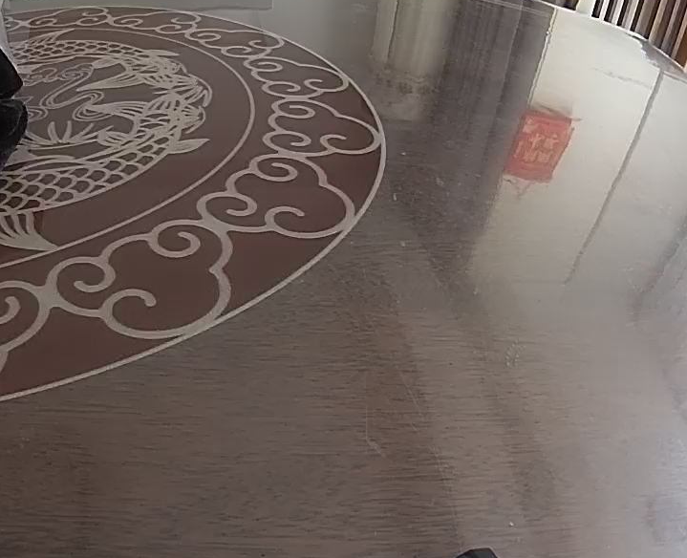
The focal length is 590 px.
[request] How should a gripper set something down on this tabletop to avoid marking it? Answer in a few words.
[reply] Lower it gently, without dragging
[request] depth from camera for the spot at pixel (503, 482)
Report lengths in mm. Leave out the unit.
[reply] 136
[request] what is distance of the table located at (375, 349) to the camera
Report lengths in mm. Leave out the unit.
[reply] 158
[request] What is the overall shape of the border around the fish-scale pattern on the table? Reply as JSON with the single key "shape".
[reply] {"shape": "round"}
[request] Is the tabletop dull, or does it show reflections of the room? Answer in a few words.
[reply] It shows reflections
